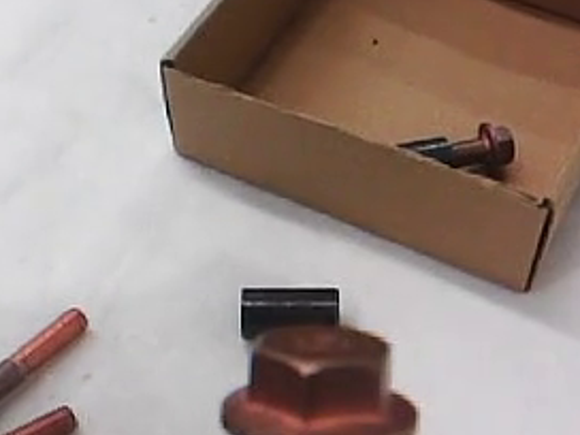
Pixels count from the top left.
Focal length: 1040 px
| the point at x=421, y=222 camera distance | 36.1 cm |
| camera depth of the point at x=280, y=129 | 35.8 cm |
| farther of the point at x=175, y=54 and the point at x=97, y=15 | The point at x=97, y=15 |
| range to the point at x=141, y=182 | 39.3 cm |
